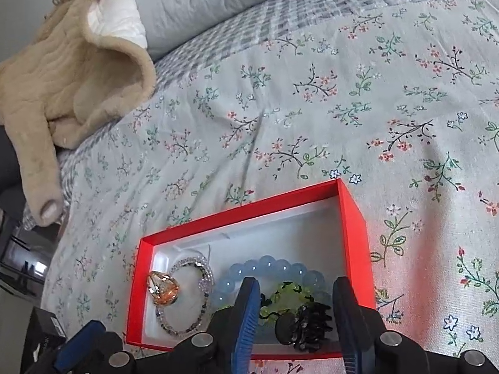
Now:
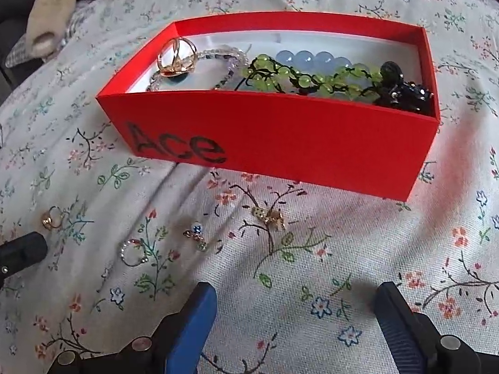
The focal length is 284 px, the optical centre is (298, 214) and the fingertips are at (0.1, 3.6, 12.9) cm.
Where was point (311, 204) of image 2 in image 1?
out of view
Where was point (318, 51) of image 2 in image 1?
[260, 255]
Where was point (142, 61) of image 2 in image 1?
[139, 289]
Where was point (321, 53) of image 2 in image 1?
[263, 258]
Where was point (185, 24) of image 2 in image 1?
[153, 237]
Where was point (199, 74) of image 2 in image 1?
[185, 288]
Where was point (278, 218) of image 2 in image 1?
out of view
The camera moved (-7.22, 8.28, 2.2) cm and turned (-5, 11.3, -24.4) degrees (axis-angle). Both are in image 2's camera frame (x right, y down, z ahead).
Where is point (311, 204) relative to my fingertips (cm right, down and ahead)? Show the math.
Same point in image 1: out of view, so can't triangulate
Depth ≈ 14.0 cm
Right of the camera = (x − centre x) × depth ÷ focal length = (311 − 298) × 14.0 ÷ 284 = 0.6 cm
Down from the camera = (y − centre y) × depth ÷ focal length = (204 − 214) × 14.0 ÷ 284 = -0.5 cm
Offset = (right, down, depth) − fingertips = (0.6, -0.5, 14.0) − (0.1, 3.6, 12.9) = (0.5, -4.1, 1.1) cm
If I closed now, would that point be between the fingertips? no
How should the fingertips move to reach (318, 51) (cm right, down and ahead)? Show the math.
Same point in image 1: (260, 255)
Lens distortion: too large to triangulate
Depth ≈ 15.1 cm
Right of the camera ≈ 1.2 cm
Down from the camera ≈ -9.9 cm
Offset = (right, down, depth) − fingertips = (1.2, -9.9, 15.1) − (0.1, 3.6, 12.9) = (1.1, -13.5, 2.2) cm
If I closed now, would that point be between the fingertips? no
